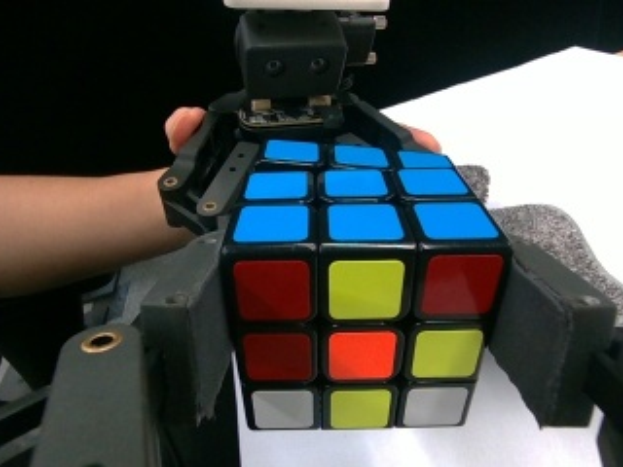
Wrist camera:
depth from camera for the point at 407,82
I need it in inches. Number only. 47
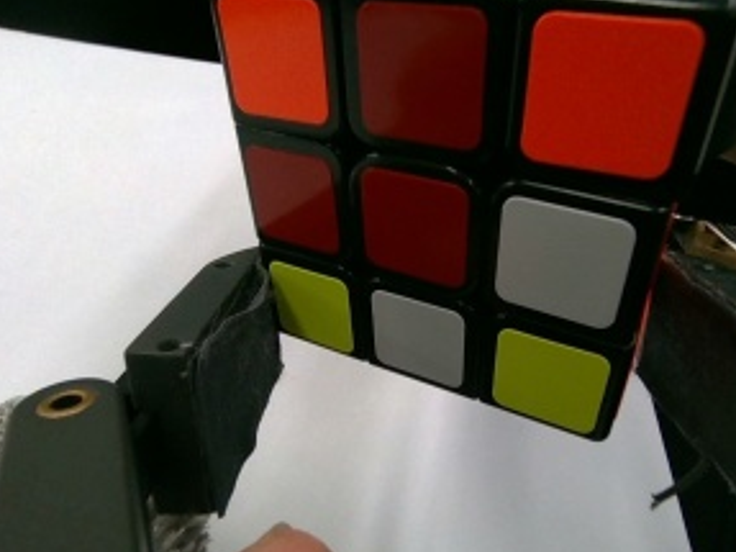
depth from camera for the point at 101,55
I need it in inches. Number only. 18
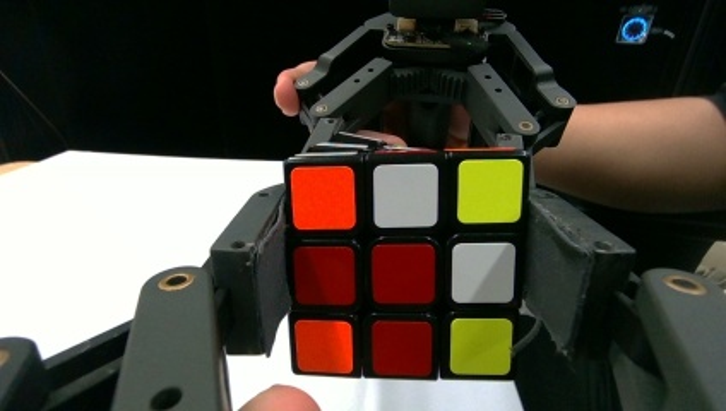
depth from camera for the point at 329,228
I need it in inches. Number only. 3
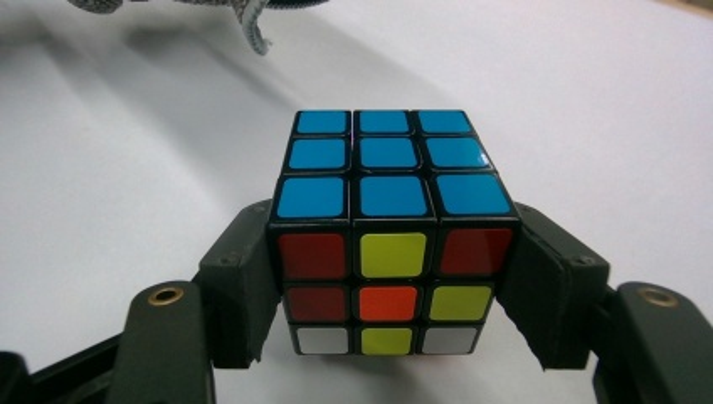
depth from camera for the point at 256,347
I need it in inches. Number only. 3
